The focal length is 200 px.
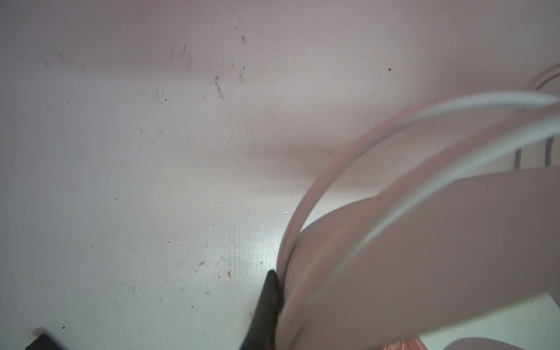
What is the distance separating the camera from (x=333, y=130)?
0.742ft

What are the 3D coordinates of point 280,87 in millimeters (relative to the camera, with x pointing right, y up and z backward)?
(-1, 85, -210)

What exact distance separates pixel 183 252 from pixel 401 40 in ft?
1.099

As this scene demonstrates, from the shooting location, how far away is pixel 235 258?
0.776 ft

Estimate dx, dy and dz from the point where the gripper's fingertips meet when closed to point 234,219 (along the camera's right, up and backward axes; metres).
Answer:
(-0.054, 0.000, -0.133)

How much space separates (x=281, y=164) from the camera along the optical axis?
224 millimetres

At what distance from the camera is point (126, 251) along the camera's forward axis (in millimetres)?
216

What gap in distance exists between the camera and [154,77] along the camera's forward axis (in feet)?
0.628

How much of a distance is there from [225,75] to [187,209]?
14.1cm

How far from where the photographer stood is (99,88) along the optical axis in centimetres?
18.6

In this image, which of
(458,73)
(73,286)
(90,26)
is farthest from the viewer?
(458,73)

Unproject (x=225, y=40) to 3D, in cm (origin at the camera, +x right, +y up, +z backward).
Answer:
(-5.6, 12.2, -19.4)

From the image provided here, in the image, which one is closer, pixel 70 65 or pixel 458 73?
pixel 70 65

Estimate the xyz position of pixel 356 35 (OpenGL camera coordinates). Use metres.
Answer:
(0.081, 0.138, -0.211)

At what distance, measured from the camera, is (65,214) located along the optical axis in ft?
0.660

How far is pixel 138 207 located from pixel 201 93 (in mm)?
132

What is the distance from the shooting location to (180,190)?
213mm

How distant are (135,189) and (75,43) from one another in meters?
0.134

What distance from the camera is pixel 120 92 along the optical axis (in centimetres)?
18.9

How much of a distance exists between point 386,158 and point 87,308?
0.386m

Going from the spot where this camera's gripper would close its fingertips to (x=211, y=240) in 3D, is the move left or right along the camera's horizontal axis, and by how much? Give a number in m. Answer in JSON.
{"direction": "left", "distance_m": 0.081}

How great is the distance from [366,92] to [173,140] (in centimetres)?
21.6

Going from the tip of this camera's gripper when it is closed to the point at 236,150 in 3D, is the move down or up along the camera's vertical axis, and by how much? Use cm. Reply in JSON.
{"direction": "up", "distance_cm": 7.3}

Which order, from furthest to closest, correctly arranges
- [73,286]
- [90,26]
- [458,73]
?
[458,73] > [73,286] > [90,26]

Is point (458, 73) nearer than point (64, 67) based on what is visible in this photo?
No

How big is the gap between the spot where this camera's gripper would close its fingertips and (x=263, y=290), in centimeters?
1.7

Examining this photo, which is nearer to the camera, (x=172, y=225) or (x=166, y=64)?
(x=166, y=64)
